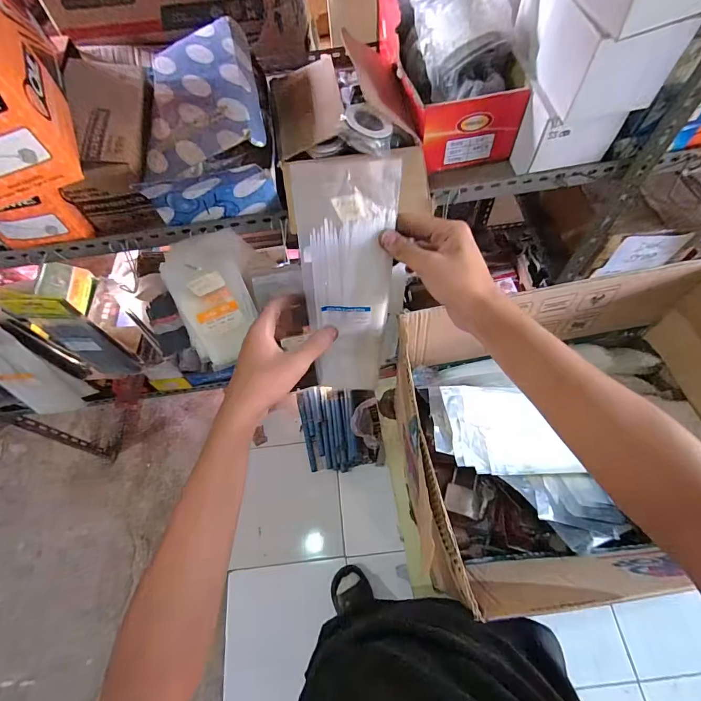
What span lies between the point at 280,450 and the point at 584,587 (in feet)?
3.98

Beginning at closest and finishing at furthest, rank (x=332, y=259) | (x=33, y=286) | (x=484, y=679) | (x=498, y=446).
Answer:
(x=484, y=679)
(x=332, y=259)
(x=498, y=446)
(x=33, y=286)

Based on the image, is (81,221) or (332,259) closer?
(332,259)

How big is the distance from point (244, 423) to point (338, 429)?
3.568 ft

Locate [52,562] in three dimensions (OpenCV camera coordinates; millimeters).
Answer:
(-1110, 788, 1435)

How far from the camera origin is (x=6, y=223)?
1.804 ft

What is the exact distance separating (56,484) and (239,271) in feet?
5.16

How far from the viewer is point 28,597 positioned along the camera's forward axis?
1372 mm

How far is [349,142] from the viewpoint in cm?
54.4

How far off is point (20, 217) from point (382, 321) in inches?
20.47

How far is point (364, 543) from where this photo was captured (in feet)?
4.32

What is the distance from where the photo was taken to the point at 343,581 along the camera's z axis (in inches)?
48.86

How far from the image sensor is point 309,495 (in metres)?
1.42

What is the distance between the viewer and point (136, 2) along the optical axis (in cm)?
75.6

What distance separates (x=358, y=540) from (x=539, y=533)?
92.4 cm

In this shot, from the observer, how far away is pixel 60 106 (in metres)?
0.49

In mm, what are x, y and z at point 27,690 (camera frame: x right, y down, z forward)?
(-1045, 1100, 1248)

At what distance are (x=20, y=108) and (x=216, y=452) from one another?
0.40 meters

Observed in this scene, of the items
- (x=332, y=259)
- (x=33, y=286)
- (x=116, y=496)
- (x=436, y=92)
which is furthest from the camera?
(x=116, y=496)

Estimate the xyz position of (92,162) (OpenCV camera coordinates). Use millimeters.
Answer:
(-339, -247, 507)

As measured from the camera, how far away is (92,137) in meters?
0.53

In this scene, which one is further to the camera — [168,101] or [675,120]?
[168,101]

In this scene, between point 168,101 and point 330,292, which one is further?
point 168,101
